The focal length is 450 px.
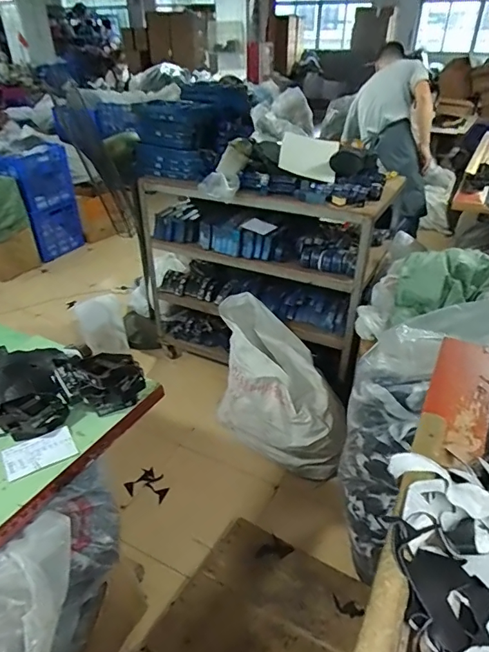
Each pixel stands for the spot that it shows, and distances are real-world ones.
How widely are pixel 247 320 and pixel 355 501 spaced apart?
0.964 metres

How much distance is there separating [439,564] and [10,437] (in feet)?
3.116

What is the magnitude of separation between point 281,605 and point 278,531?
456 mm

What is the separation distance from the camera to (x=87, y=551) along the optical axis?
0.982 m

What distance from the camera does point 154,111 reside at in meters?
1.913

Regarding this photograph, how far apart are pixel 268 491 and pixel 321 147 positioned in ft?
4.611

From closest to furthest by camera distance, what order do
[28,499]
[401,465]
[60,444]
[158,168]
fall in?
[401,465], [28,499], [60,444], [158,168]

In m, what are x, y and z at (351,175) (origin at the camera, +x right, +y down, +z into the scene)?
(0.435, -0.608, 1.872)

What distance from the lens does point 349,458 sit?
4.469ft

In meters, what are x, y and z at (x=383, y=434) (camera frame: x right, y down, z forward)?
(0.369, 0.291, 1.182)

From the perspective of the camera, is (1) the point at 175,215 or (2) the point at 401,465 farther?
(1) the point at 175,215

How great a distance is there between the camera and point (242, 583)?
1374mm

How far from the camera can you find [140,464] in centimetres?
204.9

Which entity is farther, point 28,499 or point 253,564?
point 253,564

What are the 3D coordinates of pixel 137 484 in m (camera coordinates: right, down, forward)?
(-0.442, 0.659, 1.830)

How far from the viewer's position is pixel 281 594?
4.447ft

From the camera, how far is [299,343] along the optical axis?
2.014 meters

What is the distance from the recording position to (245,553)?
143.7 centimetres

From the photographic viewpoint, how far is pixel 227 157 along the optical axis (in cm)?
193.3

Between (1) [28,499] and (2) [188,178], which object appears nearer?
(1) [28,499]

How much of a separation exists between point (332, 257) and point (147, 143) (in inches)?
36.16

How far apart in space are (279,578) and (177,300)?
59.22 inches

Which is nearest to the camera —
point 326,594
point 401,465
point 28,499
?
point 401,465
